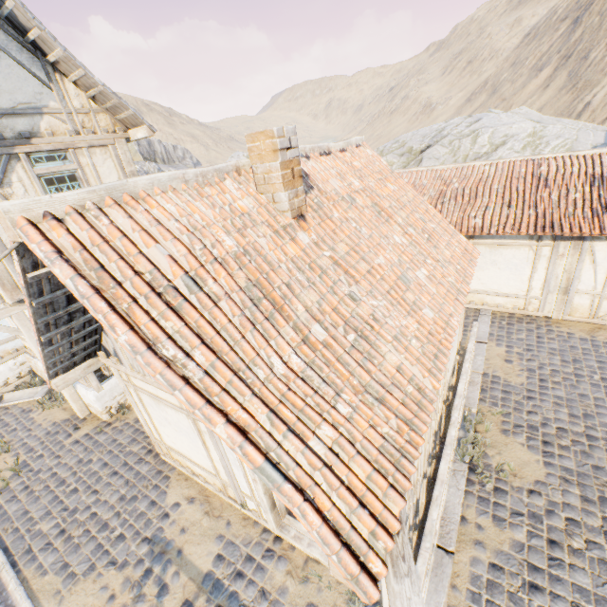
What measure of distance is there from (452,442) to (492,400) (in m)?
2.87

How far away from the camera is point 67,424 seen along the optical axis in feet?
29.1

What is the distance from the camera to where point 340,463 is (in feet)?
9.16

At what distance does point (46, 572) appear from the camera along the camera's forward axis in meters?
5.52

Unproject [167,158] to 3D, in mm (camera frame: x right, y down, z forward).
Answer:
(-20698, -21996, 46156)

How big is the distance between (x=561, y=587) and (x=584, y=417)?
3665 mm

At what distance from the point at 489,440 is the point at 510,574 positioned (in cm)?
230

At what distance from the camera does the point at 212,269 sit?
3305 millimetres

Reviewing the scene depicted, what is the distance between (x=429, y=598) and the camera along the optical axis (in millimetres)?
4410

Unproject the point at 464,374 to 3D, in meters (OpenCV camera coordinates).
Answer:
(3.53, 1.55, 6.66)

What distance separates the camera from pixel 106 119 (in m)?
7.94

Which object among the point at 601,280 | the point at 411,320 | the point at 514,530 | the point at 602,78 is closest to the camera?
the point at 411,320

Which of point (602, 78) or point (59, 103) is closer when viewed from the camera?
point (59, 103)

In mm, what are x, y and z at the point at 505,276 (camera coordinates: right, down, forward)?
(6630, -889, 9984)

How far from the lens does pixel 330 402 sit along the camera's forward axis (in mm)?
3131

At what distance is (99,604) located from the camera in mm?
4988

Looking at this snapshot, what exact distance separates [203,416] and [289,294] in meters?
1.68

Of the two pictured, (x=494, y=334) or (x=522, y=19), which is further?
(x=522, y=19)

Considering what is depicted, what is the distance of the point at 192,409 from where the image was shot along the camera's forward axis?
2.46 m

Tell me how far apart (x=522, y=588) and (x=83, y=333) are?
7.60m

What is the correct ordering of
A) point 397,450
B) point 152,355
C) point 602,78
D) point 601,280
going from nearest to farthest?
1. point 152,355
2. point 397,450
3. point 601,280
4. point 602,78

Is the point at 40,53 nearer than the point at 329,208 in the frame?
No

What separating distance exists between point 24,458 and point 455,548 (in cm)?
1027
